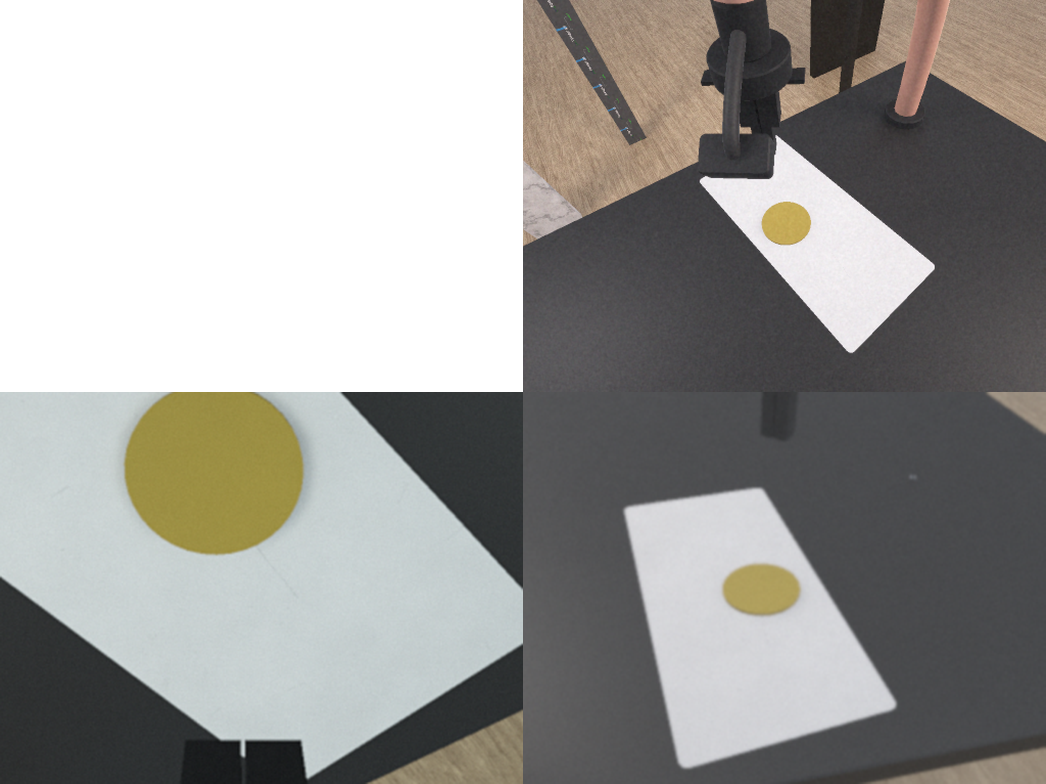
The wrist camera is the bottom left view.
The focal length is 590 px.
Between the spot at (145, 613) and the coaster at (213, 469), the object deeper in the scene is the spot at (145, 613).
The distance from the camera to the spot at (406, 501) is 0.316 metres.
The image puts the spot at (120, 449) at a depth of 0.298 metres.
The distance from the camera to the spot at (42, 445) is 0.295 metres.
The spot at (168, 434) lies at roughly 0.290 metres from the camera.
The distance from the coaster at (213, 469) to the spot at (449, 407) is 0.119 metres.
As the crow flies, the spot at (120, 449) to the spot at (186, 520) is 0.050 metres.
